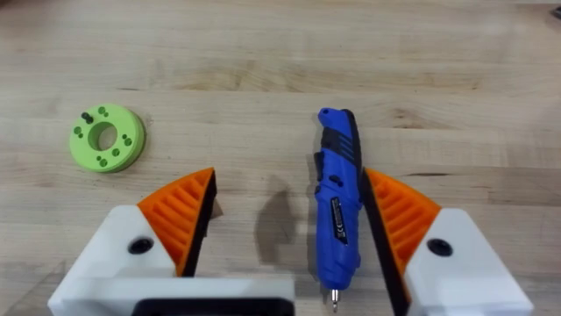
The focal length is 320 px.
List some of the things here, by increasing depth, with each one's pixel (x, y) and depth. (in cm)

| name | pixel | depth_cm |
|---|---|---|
| blue electric screwdriver | [338, 163] | 36.1 |
| green plastic ring | [130, 142] | 40.1 |

